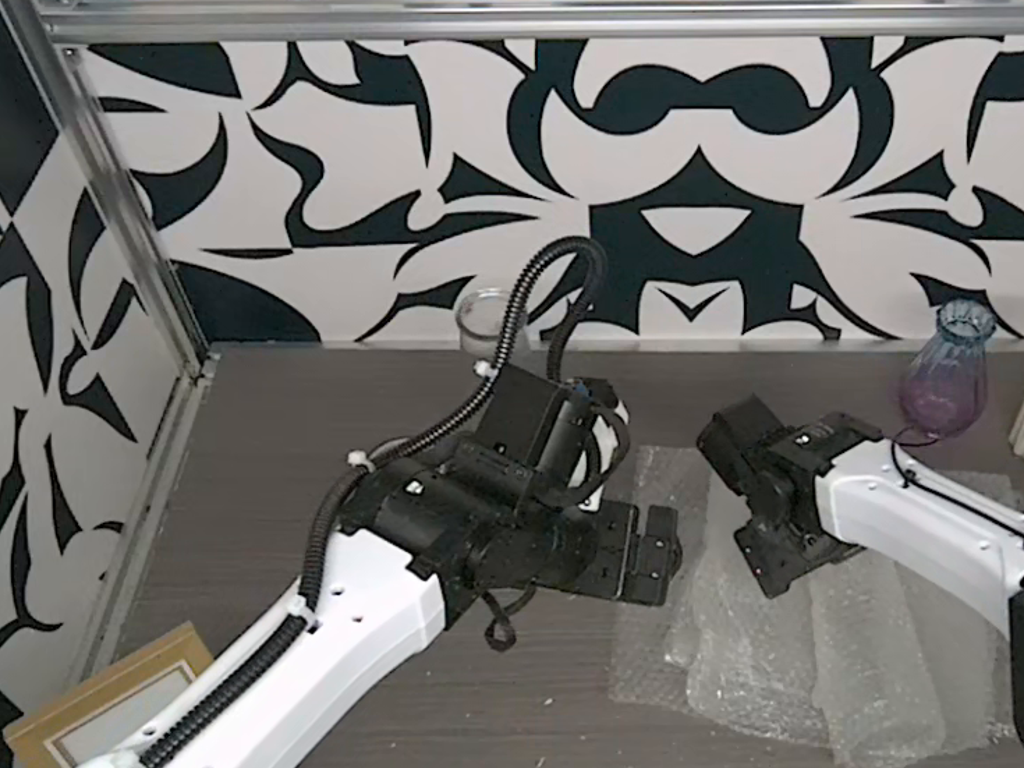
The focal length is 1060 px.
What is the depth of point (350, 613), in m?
0.502
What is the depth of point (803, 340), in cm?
128.3
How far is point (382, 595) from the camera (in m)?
0.509
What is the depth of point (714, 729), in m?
0.929
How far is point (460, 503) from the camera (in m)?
0.553
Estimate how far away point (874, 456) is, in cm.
71.2
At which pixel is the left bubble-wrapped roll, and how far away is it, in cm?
(867, 694), 86.5 cm
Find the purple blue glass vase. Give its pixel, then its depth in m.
(950, 372), 1.073 m
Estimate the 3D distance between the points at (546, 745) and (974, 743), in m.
0.368
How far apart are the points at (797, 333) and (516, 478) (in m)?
0.735
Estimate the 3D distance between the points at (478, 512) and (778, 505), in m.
0.259
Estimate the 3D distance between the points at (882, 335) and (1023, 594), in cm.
74.5
